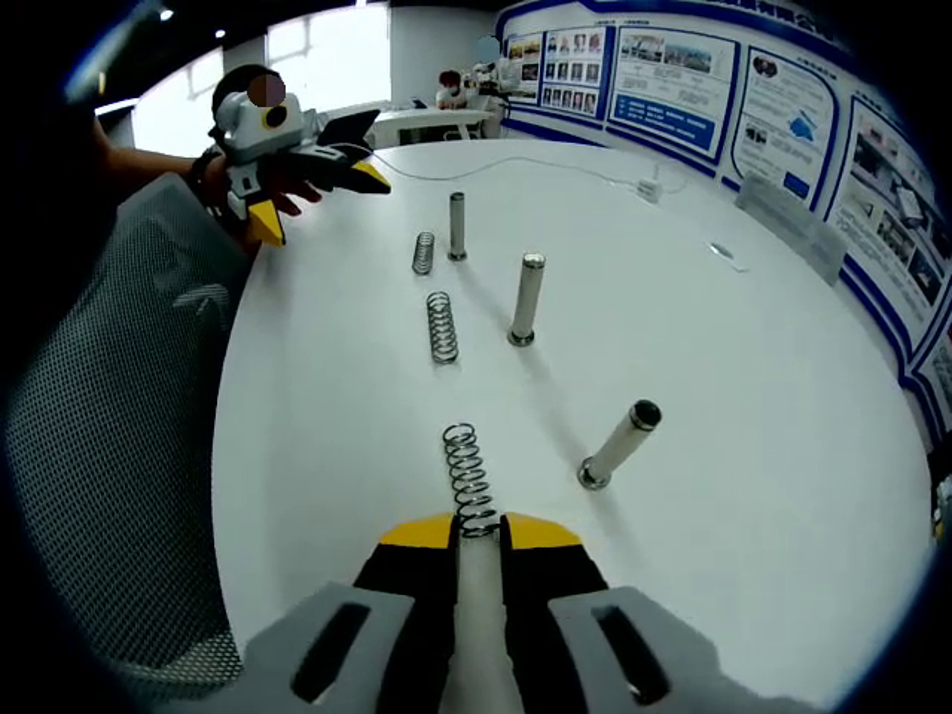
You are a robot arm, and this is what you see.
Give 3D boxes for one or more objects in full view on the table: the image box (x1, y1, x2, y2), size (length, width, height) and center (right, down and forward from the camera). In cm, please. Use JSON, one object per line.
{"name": "metal rod", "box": [577, 400, 662, 491], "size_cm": [1.5, 1.1, 5.9], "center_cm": [5.6, 3.9, 11.6]}

